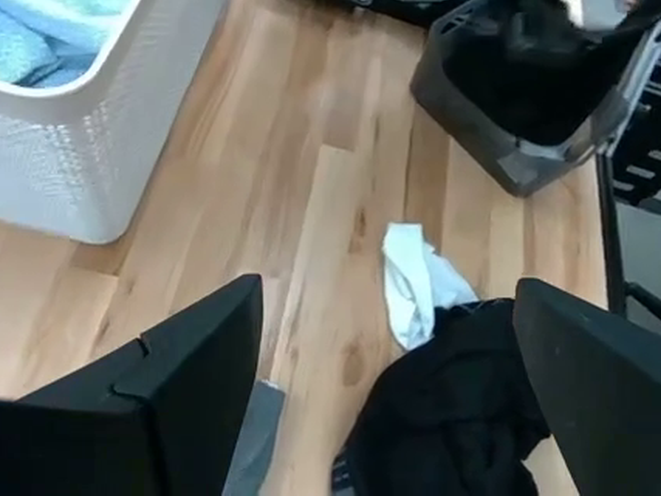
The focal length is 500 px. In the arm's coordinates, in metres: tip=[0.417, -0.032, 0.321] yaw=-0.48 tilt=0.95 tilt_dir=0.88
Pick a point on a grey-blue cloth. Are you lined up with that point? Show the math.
Grey-blue cloth: pixel (253, 437)
Where the gripper would land, going straight down: (244, 469)
Error right in the image ≈ 0.004 m
Error up in the image ≈ 0.021 m
Image right, in the arm's axes = (cos(yaw), sin(yaw)) = (cos(-0.48), sin(-0.48)) = (0.887, -0.462)
Image up, in the arm's axes = (-sin(yaw), cos(yaw)) = (0.462, 0.887)
Move = error right × image right + error up × image up = 0.004 × (0.887, -0.462) + 0.021 × (0.462, 0.887) = (0.013, 0.017) m
New position = tip + move = (0.417, -0.032) + (0.013, 0.017) = (0.430, -0.015) m
Distance to move = √(0.013² + 0.017²) = 0.021 m
Lined up (within 0.02 m)? 0.021 ≥ 0.02, so no
